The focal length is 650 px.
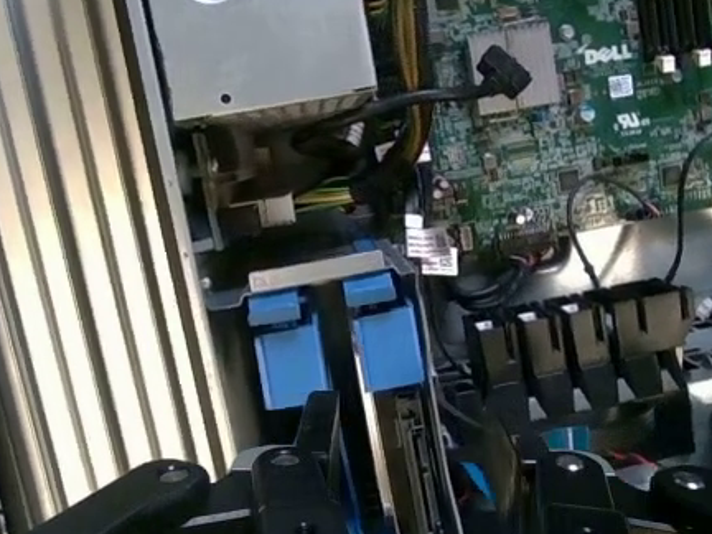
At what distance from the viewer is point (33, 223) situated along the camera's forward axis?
36.3 centimetres

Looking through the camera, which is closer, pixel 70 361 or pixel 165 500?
pixel 165 500

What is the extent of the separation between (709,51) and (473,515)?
0.860ft

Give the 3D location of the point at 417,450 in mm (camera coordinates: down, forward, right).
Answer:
(65, 233, 22)

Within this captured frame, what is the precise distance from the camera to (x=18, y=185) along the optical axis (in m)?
0.36

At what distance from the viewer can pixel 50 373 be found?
37.8 centimetres

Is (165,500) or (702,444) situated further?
(702,444)

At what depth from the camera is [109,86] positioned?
35.3 cm

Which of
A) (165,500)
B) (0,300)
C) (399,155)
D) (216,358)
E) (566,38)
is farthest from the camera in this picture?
(0,300)

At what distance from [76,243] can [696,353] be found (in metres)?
0.34

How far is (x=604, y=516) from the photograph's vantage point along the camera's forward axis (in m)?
0.09

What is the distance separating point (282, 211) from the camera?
0.27 meters

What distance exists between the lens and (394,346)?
8.72 inches

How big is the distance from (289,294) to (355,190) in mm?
80

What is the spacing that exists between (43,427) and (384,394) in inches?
9.92

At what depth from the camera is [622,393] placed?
292mm

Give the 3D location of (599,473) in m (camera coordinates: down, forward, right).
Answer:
(0.034, 0.107, 0.040)

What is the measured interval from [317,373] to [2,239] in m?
0.24

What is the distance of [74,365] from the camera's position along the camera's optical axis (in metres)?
0.38

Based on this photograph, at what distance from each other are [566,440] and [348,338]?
0.08 m

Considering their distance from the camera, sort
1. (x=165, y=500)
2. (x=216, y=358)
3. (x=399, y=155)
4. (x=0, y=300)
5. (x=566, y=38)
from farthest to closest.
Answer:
(x=0, y=300)
(x=566, y=38)
(x=399, y=155)
(x=216, y=358)
(x=165, y=500)

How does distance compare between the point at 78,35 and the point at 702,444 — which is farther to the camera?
the point at 78,35

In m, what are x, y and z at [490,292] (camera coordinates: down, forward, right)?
(0.014, 0.352, 0.073)
